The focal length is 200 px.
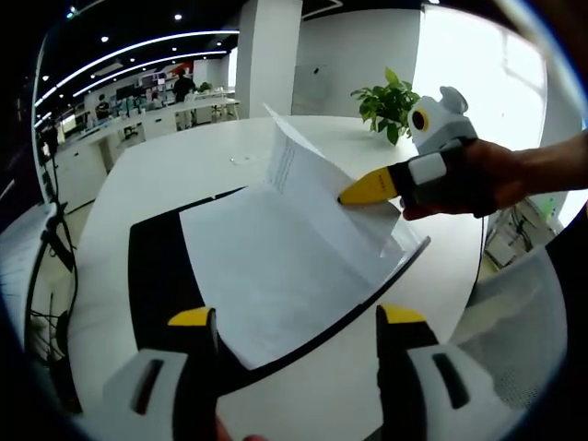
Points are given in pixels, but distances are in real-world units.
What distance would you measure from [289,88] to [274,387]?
10.671ft

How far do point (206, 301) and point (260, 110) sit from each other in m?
2.908

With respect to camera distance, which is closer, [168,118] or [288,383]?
[288,383]

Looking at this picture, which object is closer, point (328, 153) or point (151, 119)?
point (328, 153)

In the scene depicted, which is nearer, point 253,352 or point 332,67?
point 253,352

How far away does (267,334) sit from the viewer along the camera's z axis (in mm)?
178

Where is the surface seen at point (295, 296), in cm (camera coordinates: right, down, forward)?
(0.1, 8.8, 21.4)

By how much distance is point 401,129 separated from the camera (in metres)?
0.711

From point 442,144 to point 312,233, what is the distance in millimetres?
217

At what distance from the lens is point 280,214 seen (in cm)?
32.3

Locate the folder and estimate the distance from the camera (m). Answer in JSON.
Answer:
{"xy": [157, 267], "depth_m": 0.224}

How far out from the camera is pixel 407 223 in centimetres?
31.7

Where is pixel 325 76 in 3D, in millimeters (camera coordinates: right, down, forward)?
(512, -2360, 2507)

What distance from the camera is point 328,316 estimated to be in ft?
0.641

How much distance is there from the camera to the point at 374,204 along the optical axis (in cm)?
15.9

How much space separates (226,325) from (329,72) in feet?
11.228

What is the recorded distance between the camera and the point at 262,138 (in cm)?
66.5

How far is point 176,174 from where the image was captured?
433mm
